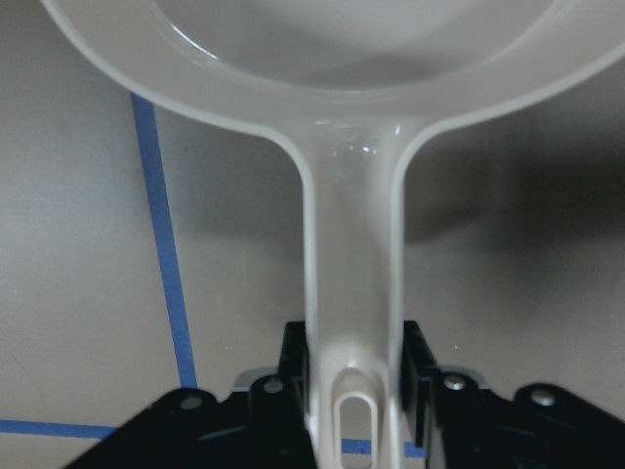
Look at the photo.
Q: which one is more distant the point at 59,76 or the point at 61,282
A: the point at 61,282
Q: Looking at this photo, what's the depth of the point at 301,386?
A: 121mm
Q: Is it the case that the point at 408,189 lies farther from the camera than the point at 108,366?
A: no
Q: I need the actual distance from the point at 59,76 to the point at 301,386, not the on-screen one.
A: 173mm
